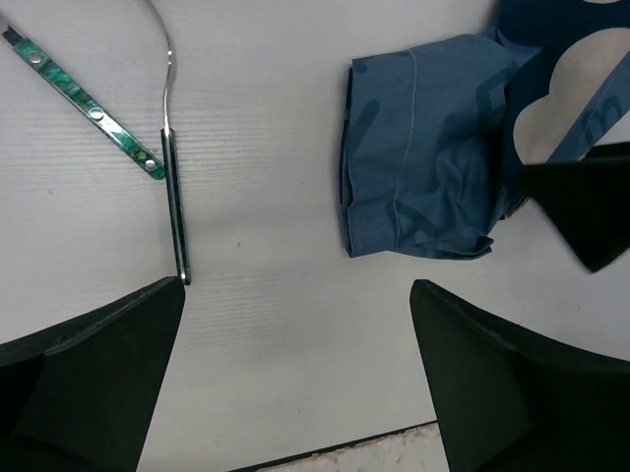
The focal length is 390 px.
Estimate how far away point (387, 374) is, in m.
0.359
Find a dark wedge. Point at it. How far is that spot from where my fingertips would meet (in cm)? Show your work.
Where the fingertips would meet: pixel (296, 285), depth: about 14.9 cm
Dark wedge: pixel (591, 211), depth: about 21.0 cm
Ahead = object depth - fingertip depth = 21.0 - 14.9 = 6.1 cm
Right of the fingertips: about 16.0 cm
Down from the fingertips: about -3.4 cm
Total distance = sqrt(ahead^2 + right^2 + down^2) = sqrt(6.1^2 + 16.0^2 + (-3.4)^2) = 17.5 cm
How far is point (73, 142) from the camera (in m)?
0.261
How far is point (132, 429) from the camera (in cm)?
10.9
